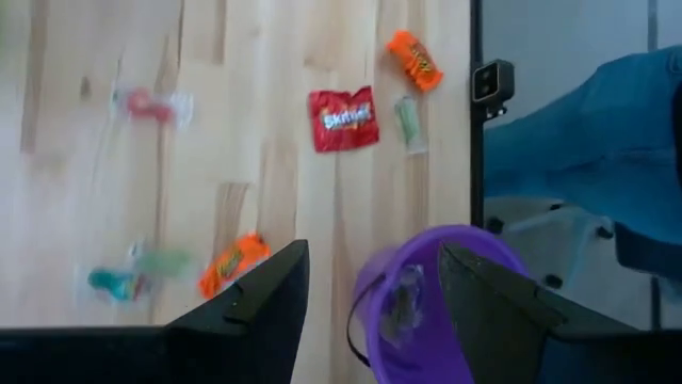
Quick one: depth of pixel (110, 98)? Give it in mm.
Somewhere near 343 mm.

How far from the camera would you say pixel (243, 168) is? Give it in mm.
The camera is 377 mm from pixel (243, 168).

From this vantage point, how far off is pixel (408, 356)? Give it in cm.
37.4 cm.

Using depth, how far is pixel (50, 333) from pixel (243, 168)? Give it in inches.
It comes to 13.9 in.

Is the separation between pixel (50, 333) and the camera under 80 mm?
Yes.

